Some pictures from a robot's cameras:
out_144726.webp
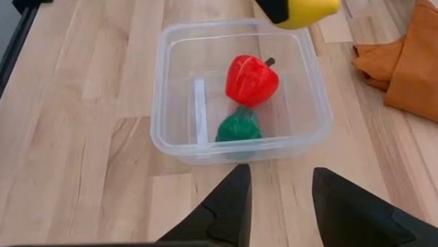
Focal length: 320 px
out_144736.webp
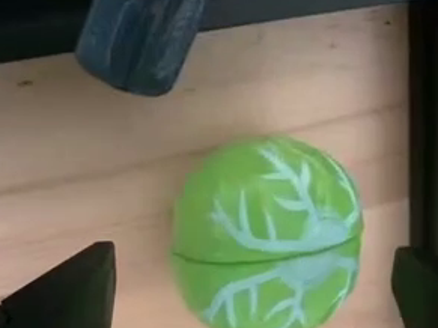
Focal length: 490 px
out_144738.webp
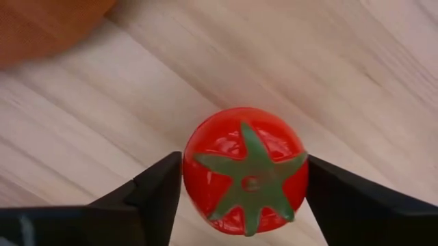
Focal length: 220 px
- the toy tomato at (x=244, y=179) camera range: 8 cm
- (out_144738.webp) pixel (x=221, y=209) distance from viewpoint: 8 cm
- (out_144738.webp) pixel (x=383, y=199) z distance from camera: 6 cm
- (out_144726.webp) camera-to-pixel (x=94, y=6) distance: 51 cm
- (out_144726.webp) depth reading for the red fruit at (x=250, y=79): 35 cm
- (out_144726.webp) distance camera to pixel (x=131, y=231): 31 cm
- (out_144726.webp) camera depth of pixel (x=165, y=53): 35 cm
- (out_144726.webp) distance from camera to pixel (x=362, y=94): 38 cm
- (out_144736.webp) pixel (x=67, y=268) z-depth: 9 cm
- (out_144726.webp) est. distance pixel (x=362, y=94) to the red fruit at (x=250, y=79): 15 cm
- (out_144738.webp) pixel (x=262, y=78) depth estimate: 12 cm
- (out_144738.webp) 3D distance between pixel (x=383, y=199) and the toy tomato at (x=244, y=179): 4 cm
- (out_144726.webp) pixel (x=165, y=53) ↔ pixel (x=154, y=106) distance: 8 cm
